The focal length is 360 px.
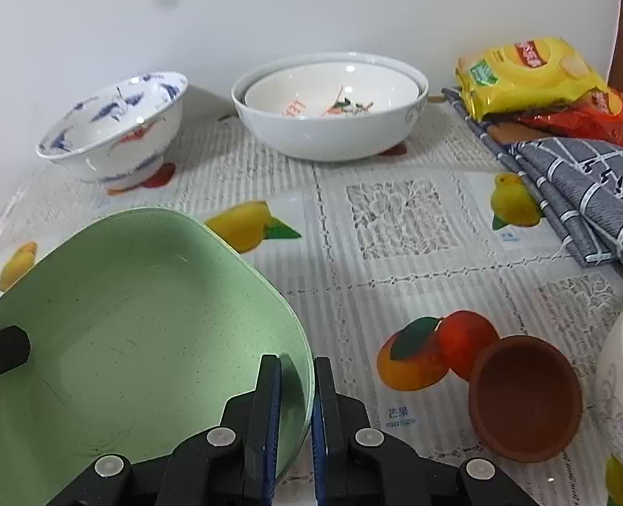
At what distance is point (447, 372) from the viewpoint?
0.19 metres

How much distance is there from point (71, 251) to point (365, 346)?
17.1 centimetres

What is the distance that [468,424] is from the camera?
0.17 metres

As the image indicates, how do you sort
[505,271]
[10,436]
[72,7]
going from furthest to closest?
[72,7] > [505,271] > [10,436]

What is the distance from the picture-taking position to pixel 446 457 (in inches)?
6.32

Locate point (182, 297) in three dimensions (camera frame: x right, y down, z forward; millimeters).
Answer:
(-57, 19, 153)

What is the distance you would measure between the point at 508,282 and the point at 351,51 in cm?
33.9

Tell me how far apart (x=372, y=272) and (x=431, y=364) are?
0.255ft

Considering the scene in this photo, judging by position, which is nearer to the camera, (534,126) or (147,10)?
(147,10)

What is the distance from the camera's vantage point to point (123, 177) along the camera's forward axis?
32.5cm

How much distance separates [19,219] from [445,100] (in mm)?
579

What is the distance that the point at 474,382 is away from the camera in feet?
0.53

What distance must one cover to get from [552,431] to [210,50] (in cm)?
48.8

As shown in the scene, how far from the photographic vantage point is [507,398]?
0.532ft

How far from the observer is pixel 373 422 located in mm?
179

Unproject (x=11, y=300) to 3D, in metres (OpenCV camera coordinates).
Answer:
(-0.142, 0.020, 0.126)

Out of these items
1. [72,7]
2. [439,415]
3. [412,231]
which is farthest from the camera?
[72,7]

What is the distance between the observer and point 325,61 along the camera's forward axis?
1.302ft

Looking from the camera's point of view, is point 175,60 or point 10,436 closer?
point 10,436

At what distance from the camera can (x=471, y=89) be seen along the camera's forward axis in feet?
1.15

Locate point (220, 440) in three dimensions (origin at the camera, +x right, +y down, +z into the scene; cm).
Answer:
(-2.0, 4.2, 7.1)

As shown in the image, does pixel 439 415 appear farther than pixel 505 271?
No

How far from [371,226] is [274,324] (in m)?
0.17
